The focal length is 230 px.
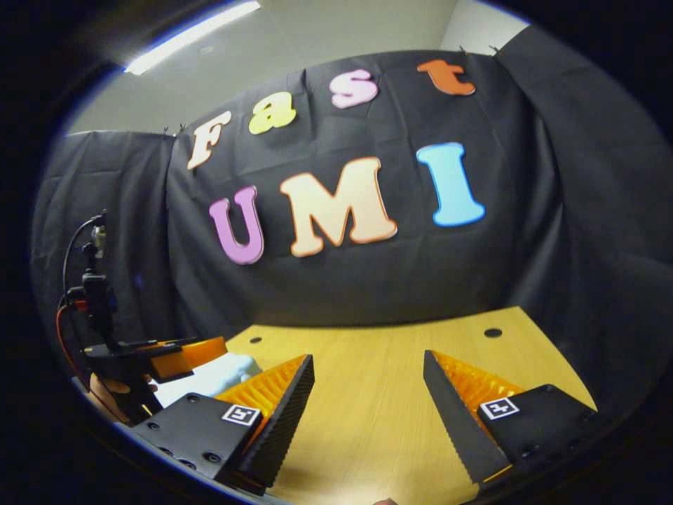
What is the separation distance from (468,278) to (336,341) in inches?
20.01

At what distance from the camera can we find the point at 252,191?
2.600ft

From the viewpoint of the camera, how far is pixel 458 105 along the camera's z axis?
0.561 meters

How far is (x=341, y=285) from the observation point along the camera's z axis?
0.764 meters

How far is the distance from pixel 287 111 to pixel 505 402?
106.6cm

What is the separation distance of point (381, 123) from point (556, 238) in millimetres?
806

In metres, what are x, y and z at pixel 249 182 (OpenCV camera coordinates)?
(-0.354, -0.318, 0.814)

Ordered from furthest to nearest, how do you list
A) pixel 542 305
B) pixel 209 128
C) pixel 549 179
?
pixel 209 128
pixel 542 305
pixel 549 179

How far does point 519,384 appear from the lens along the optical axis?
0.275 meters

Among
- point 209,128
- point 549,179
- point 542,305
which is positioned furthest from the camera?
point 209,128

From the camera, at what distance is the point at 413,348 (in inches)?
22.42

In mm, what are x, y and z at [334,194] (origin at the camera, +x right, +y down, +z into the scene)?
(-12, -220, 729)

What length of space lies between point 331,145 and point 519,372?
3.142 ft

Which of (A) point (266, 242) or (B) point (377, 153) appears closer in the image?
(B) point (377, 153)

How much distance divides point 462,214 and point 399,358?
20.85 inches

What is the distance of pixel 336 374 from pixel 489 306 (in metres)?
0.578

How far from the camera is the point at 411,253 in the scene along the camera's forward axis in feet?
2.243

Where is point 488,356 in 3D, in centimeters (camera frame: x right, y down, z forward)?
(38.3, 30.7, 41.8)

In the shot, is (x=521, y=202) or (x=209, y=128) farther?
(x=209, y=128)

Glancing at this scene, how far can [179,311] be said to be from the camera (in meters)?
0.914

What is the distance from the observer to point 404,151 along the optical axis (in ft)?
2.137

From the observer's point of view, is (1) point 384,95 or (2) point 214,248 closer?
(1) point 384,95

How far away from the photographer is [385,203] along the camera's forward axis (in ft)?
2.258
